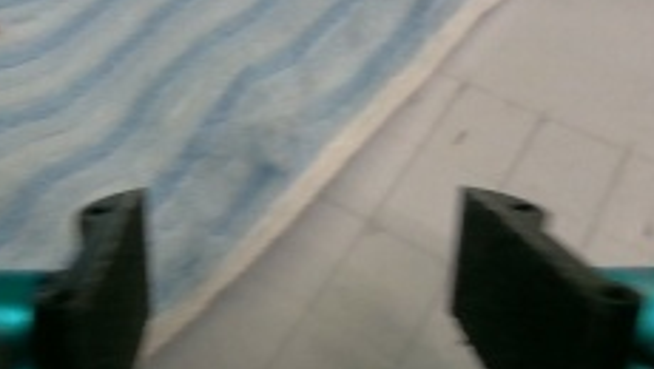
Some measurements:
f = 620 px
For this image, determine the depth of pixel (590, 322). Approx. 0.070 m.
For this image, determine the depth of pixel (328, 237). Approx. 0.131 m.
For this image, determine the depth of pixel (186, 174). Approx. 0.138 m.
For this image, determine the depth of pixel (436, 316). Approx. 0.122 m.
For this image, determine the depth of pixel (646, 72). Approx. 0.164 m.
